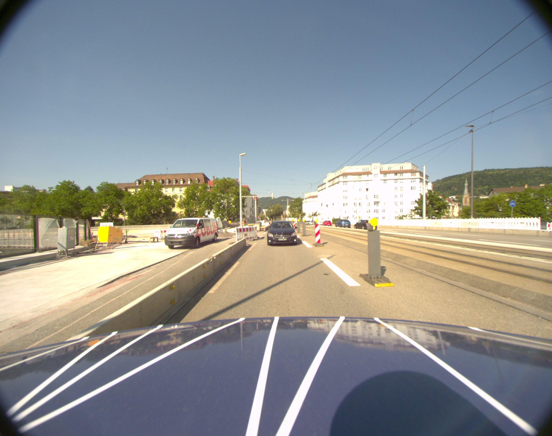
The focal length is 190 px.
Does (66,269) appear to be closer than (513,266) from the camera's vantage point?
No

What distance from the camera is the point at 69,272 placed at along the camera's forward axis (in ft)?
23.2

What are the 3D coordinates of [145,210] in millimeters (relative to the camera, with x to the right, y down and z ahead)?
(-43840, -3416, 64701)

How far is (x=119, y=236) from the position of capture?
1315cm

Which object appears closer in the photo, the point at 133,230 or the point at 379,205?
the point at 133,230

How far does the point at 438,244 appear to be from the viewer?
10056 millimetres

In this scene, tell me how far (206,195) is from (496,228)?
6169cm

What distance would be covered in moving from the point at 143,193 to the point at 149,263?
6663 centimetres

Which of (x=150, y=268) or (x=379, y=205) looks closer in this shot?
(x=150, y=268)

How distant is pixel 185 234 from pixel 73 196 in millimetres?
86318

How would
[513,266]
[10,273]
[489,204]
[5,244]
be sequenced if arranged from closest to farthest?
[513,266]
[10,273]
[5,244]
[489,204]

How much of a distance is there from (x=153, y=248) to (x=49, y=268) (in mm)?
6008

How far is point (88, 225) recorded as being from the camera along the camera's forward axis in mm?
16028

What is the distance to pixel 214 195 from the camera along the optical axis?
59020mm

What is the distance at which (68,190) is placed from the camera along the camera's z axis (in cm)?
6720

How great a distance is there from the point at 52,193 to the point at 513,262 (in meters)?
104

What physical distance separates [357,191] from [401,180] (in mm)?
16292

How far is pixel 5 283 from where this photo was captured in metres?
5.78

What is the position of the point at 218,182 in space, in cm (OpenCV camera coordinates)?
(-1854, -1210, 6172)

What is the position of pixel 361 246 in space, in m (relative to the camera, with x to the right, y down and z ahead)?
(4.10, 1.30, 9.46)

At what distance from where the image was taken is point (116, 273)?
6.92 m

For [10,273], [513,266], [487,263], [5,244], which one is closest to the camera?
[513,266]

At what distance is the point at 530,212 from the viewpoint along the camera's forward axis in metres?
48.1
